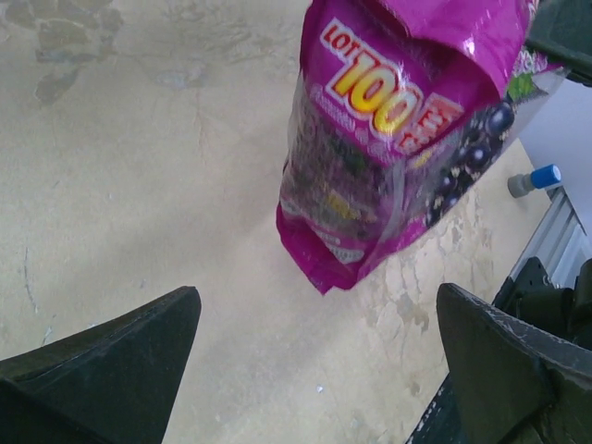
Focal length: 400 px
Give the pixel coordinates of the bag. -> (x=376, y=148)
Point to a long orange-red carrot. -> I don't see any long orange-red carrot in this image.
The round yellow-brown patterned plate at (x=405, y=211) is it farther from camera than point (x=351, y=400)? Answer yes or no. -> I can't answer that: there isn't a round yellow-brown patterned plate in the photo.
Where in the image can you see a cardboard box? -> I can't see the cardboard box here.
